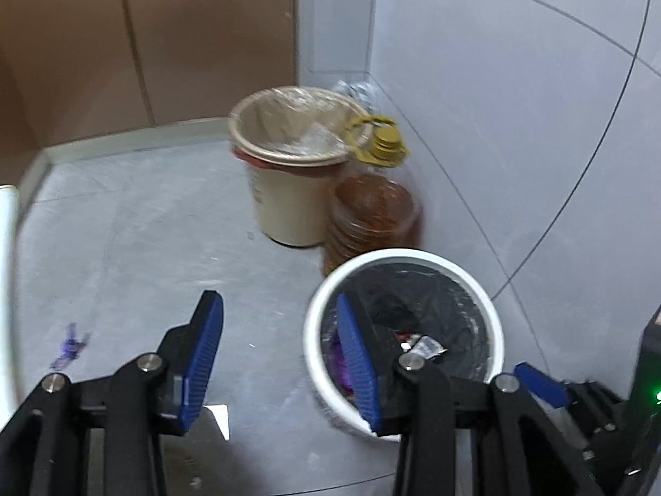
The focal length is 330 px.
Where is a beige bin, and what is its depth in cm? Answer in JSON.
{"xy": [286, 131], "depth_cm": 73.2}
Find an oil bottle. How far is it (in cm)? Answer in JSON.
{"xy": [373, 199], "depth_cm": 54.6}
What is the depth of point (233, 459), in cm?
44.8
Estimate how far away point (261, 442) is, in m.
0.472
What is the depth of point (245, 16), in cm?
77.3
